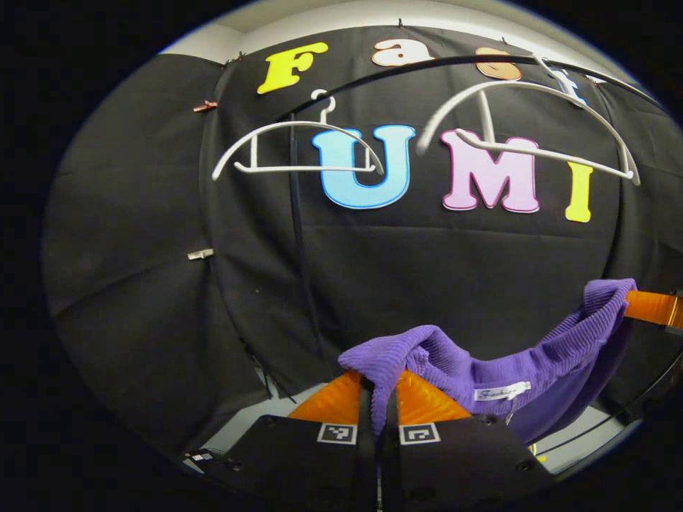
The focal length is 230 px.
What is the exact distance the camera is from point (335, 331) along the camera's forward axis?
85.6cm

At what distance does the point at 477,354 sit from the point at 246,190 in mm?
1171

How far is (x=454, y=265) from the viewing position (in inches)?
25.36

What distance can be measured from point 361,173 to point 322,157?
14.1 cm

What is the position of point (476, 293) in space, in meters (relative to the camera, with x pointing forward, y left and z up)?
(0.650, -0.443, -0.142)

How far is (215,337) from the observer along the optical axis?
0.833 metres

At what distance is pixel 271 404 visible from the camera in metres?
0.904

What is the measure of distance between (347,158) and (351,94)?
27.6 cm

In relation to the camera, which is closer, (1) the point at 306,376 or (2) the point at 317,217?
(2) the point at 317,217

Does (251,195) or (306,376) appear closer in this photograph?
(251,195)

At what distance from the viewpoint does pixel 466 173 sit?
570 millimetres

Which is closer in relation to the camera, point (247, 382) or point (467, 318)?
point (467, 318)

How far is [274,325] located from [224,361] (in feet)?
1.090

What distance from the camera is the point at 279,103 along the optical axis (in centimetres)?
63.3

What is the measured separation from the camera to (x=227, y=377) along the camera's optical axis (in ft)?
2.757

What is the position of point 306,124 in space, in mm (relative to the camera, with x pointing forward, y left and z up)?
(306, 66, 237)

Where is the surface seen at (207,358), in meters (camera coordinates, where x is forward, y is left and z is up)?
(0.774, 0.611, -0.486)

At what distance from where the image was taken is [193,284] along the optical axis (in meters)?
0.767

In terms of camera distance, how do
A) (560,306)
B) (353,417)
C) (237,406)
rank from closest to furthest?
(353,417) → (560,306) → (237,406)

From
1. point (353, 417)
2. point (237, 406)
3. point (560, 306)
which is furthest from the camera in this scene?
point (237, 406)

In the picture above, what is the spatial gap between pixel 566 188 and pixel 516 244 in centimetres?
33.9

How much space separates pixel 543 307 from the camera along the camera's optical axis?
23.32 inches

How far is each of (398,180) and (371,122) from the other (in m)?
0.239
